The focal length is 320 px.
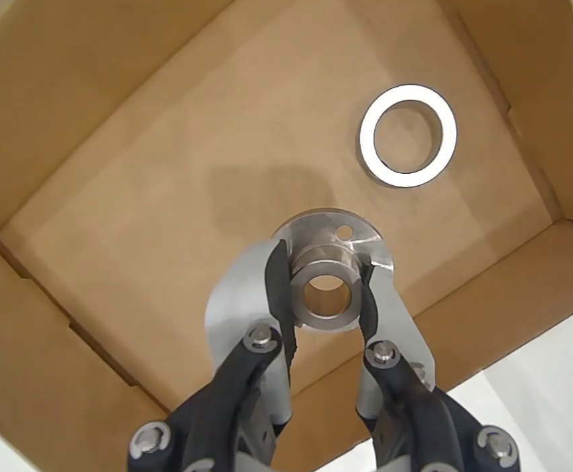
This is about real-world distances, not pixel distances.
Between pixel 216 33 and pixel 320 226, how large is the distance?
0.122 m

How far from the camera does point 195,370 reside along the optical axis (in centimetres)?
21.4

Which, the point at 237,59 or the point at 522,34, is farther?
the point at 237,59

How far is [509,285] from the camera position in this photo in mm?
158

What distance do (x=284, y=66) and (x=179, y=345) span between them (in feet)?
0.589

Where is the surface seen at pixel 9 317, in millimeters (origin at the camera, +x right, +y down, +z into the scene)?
(-162, 47, 191)

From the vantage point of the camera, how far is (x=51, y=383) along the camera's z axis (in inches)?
7.28

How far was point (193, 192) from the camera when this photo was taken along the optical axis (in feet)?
0.642

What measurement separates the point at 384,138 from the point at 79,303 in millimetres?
215

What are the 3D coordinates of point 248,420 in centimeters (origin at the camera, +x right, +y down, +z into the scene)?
(-0.9, 4.3, 7.1)

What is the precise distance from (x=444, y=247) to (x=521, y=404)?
0.438ft

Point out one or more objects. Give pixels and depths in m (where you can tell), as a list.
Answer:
- flanged metal bushing (313, 232): 0.132 m
- white ring (373, 147)

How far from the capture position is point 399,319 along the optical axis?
3.78 inches

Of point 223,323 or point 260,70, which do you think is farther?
point 260,70

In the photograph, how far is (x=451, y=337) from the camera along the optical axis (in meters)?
0.157

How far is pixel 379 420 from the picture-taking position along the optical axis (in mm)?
82

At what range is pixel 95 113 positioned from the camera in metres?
0.186

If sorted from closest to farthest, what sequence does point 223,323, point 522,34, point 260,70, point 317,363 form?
1. point 223,323
2. point 522,34
3. point 260,70
4. point 317,363
